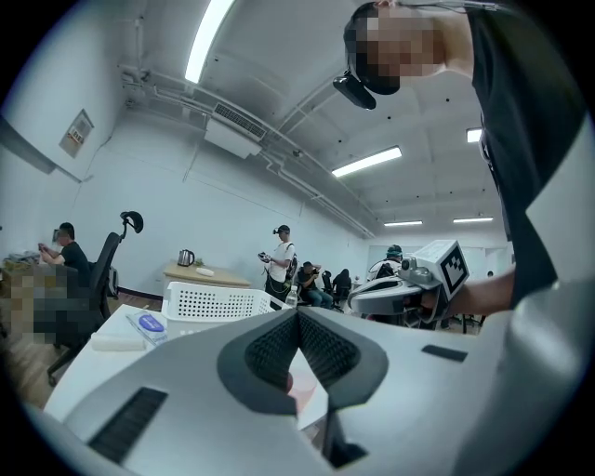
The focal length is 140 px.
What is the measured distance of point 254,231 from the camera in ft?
9.358

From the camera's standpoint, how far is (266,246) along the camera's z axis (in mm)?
3029

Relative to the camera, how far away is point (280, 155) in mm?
2523

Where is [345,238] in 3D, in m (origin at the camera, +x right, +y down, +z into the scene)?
(1.773, 0.015, 4.974)

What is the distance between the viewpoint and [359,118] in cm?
193.3

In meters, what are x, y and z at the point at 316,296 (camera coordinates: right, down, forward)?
(0.404, 1.194, 2.746)

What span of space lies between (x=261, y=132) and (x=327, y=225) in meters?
3.146

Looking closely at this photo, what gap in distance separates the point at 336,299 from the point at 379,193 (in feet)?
11.773

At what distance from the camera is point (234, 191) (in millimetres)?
2587

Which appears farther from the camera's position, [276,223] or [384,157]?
[276,223]

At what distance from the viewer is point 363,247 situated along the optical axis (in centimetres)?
593.3

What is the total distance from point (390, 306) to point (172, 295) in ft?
1.913

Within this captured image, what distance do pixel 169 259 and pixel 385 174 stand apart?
5.108m

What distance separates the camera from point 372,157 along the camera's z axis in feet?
6.048

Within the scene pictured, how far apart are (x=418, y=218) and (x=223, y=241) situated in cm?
665.1

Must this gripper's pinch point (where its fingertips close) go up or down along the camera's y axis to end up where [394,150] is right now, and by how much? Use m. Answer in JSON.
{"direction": "up", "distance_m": 1.304}

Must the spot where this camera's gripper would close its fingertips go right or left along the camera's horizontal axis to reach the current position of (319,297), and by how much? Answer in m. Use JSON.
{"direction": "right", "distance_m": 0.449}

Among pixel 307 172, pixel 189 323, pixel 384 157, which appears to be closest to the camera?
pixel 189 323

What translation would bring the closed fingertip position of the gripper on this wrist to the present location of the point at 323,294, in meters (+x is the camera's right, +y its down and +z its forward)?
(0.568, 1.143, 2.727)

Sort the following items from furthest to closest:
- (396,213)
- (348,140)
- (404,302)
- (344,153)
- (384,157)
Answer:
(396,213), (344,153), (348,140), (384,157), (404,302)

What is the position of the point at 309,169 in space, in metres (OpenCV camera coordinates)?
(0.293, -1.638, 3.153)

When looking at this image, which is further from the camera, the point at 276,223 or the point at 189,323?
the point at 276,223

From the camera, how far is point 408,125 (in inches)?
67.38

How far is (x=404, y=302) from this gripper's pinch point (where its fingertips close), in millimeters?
151

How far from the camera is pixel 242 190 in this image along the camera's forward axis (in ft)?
8.815

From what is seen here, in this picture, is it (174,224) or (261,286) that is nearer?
(174,224)

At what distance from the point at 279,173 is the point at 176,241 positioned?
2306 millimetres
